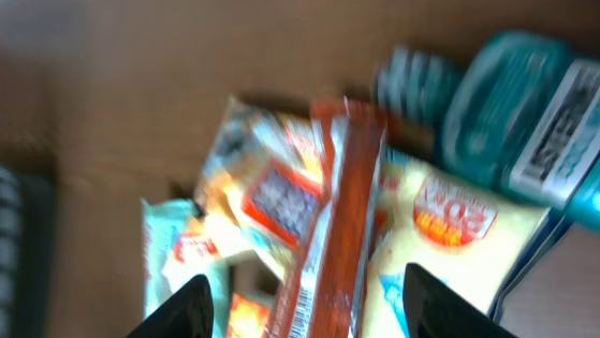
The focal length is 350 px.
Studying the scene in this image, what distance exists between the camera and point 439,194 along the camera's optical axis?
180 mm

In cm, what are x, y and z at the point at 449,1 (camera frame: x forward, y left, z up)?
(21.1, -9.1, 10.2)

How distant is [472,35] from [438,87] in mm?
52

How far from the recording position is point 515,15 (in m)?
0.194

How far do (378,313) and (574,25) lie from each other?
17.8 cm

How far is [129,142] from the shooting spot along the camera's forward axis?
349mm

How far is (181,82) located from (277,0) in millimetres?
114

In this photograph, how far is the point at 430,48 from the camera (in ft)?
0.704

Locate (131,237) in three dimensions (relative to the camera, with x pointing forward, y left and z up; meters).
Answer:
(0.336, 0.164, -0.067)

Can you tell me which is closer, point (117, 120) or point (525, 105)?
point (525, 105)

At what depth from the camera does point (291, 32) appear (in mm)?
265

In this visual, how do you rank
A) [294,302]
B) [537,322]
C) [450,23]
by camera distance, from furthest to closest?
[450,23] > [537,322] > [294,302]

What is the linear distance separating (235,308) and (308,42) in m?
0.196

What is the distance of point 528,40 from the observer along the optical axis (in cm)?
16.3

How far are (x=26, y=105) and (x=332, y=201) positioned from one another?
0.497 m

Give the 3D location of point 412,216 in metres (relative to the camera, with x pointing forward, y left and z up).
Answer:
(0.178, -0.058, -0.024)

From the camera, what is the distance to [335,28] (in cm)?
24.7

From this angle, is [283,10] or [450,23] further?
[283,10]

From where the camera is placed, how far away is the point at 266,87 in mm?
272

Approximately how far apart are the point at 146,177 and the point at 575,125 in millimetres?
324

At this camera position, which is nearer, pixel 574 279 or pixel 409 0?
pixel 574 279

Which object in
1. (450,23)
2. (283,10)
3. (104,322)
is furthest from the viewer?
(104,322)

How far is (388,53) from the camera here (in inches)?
8.95
